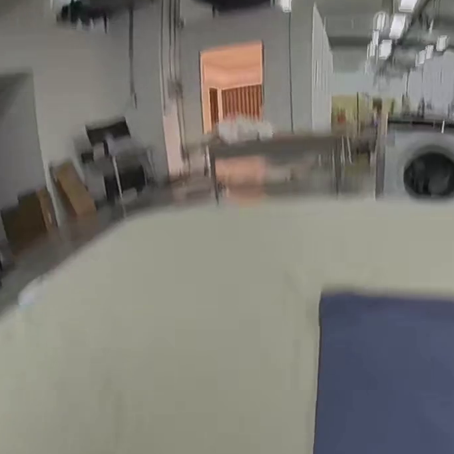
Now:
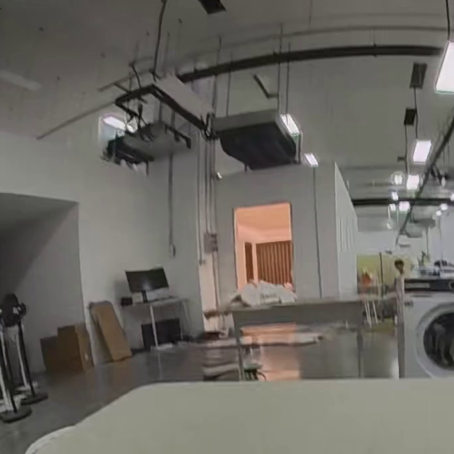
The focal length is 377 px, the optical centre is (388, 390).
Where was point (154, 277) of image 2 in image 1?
[116, 130]
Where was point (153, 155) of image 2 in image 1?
[112, 9]
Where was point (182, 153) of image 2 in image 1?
[144, 4]
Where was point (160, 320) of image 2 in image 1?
[124, 170]
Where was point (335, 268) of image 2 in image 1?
[309, 107]
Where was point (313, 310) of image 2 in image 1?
[287, 146]
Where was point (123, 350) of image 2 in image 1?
[86, 204]
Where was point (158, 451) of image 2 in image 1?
[172, 259]
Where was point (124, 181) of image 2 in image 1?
[81, 41]
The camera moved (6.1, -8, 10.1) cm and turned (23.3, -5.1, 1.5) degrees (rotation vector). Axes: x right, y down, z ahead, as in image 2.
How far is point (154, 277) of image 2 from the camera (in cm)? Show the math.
In image 1: (116, 130)
Lens distortion: too large to triangulate
Depth ≈ 500.0 cm
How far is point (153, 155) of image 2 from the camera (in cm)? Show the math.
In image 1: (112, 9)
Lens distortion: too large to triangulate
Depth ≈ 474.3 cm
